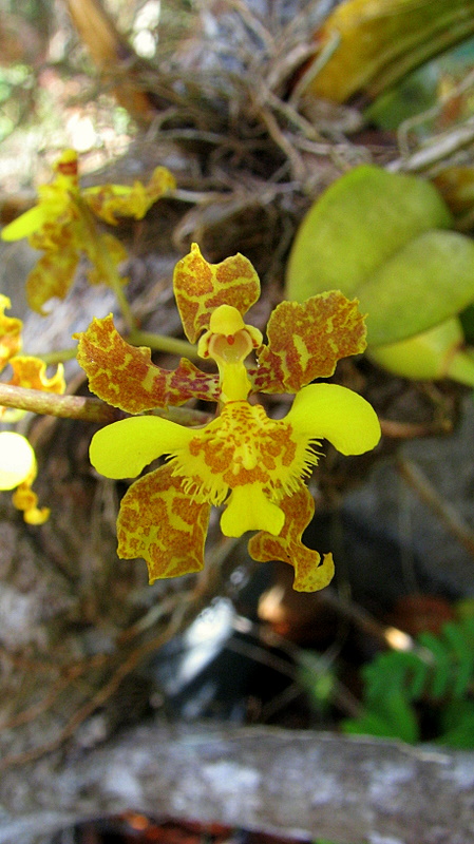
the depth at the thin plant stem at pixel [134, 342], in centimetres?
9.5
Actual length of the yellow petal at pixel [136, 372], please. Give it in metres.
0.012
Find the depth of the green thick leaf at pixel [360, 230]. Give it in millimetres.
101
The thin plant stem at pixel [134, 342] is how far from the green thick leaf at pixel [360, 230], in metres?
0.030
